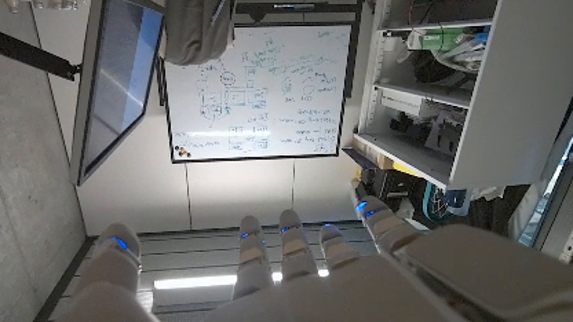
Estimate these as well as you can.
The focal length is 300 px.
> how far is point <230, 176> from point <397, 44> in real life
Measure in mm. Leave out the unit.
1400
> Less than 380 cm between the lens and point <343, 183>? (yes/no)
Yes
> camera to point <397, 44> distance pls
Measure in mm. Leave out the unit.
2159
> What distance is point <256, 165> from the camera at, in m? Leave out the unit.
2.476
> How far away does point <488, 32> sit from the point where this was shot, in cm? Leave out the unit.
146.0
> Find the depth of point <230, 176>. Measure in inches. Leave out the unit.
96.3
